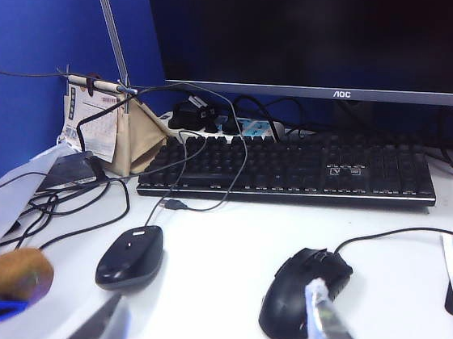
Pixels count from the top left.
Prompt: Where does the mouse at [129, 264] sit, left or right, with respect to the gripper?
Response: left

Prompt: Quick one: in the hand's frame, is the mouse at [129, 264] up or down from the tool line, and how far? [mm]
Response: 223 millimeters down

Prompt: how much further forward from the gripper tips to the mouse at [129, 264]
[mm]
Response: about 209 millimeters

